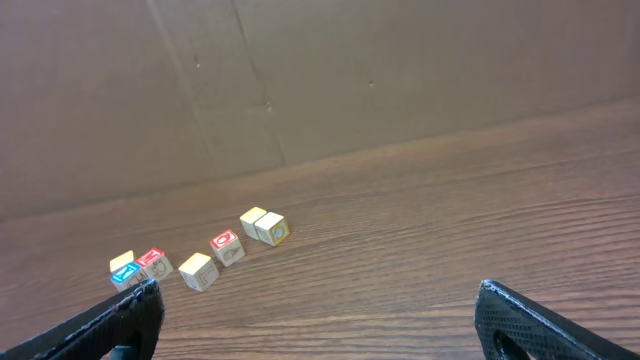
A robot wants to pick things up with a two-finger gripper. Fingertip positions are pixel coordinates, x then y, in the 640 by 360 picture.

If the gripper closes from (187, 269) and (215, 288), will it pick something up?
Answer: Yes

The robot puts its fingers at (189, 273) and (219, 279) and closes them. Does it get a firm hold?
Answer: Yes

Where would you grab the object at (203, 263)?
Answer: [[180, 277], [212, 290]]

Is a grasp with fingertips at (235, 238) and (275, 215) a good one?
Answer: Yes

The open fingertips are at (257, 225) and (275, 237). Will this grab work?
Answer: No

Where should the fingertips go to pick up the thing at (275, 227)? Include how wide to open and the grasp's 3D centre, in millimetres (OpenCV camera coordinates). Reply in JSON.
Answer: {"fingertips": [[241, 229], [293, 232]], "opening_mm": 89, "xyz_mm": [-71, 73, 454]}

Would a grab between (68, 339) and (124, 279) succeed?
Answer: No

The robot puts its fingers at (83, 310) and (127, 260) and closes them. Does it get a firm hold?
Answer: No

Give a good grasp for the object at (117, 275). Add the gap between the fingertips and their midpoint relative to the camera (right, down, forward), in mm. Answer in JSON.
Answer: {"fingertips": [[111, 292], [169, 255]], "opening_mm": 81, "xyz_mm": [-240, 129, 440]}

